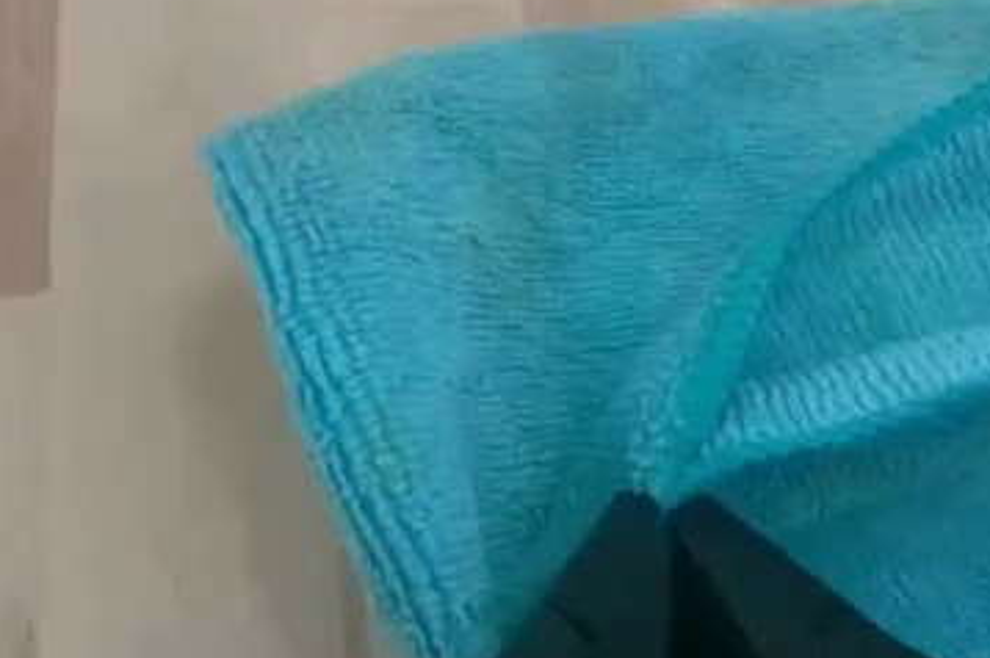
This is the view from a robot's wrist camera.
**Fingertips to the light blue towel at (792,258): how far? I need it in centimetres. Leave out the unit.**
4.4

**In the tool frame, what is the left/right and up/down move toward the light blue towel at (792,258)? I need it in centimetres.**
2.0 to the right / 2.6 up

